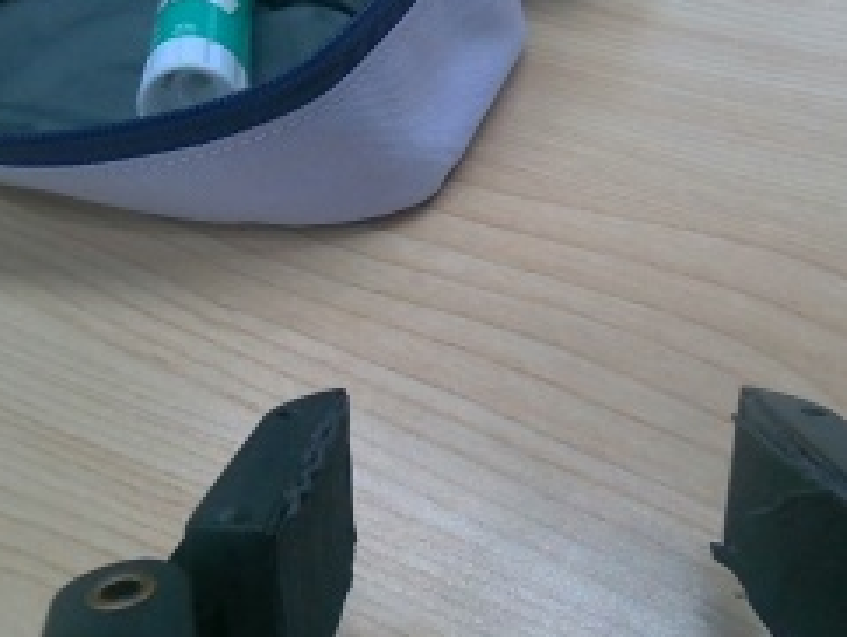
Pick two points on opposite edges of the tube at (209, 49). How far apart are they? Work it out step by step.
Real span: about 2.3 cm
Edge pixels: (152, 49), (250, 49)
Apparent span = 250 - 152 = 98 px
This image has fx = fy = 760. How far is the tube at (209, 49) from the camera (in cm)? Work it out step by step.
Distance from the camera = focal length * real span / apparent span = 760 * 2.3 / 98 = 17.8 cm
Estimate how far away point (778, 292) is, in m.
0.149
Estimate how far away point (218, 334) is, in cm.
16.5
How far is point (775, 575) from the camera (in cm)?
8.6
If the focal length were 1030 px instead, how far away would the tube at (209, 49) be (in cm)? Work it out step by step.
Distance from the camera = focal length * real span / apparent span = 1030 * 2.3 / 98 = 24.2 cm
